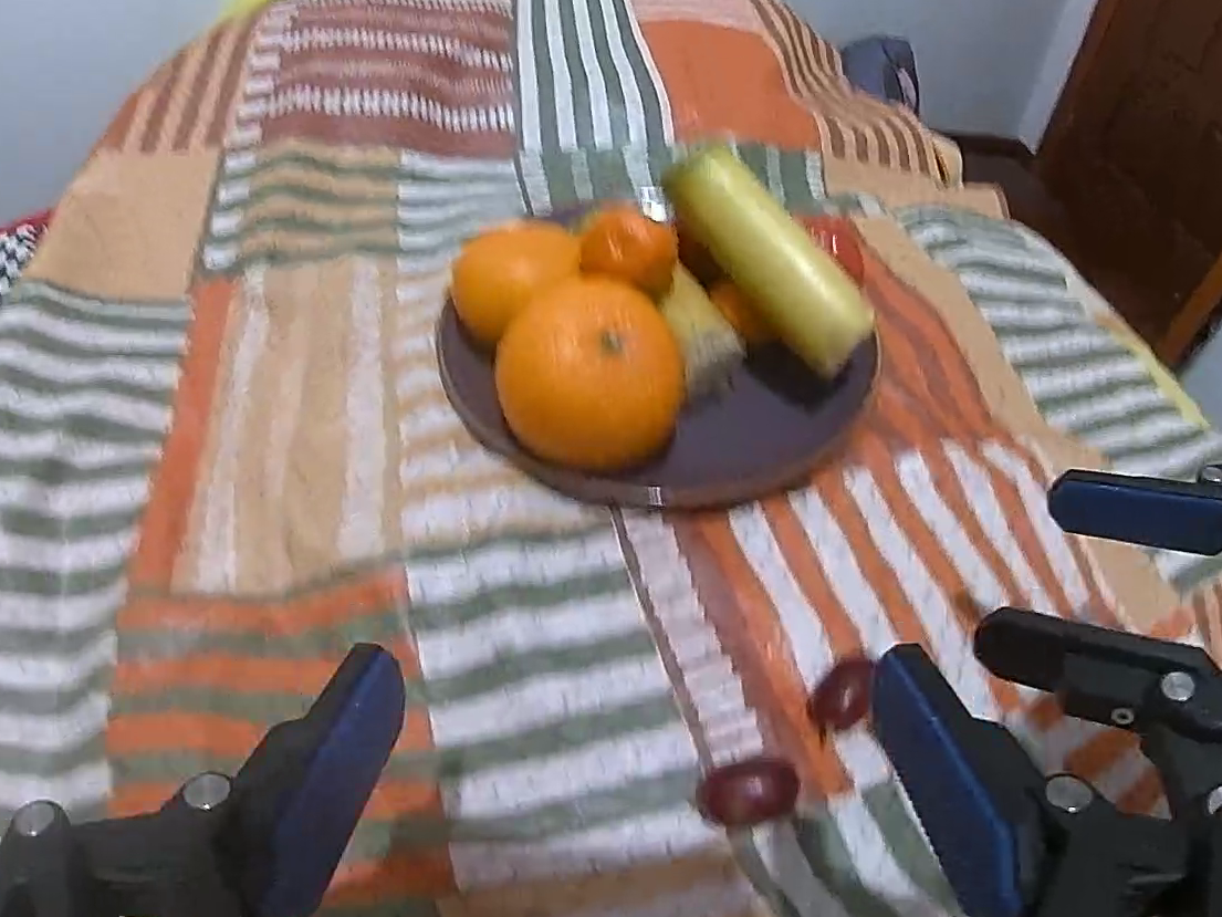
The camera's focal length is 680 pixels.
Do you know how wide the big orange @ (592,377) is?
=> 62 millimeters
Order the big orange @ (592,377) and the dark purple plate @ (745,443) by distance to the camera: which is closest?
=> the big orange
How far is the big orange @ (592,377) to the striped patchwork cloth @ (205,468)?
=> 167 millimeters
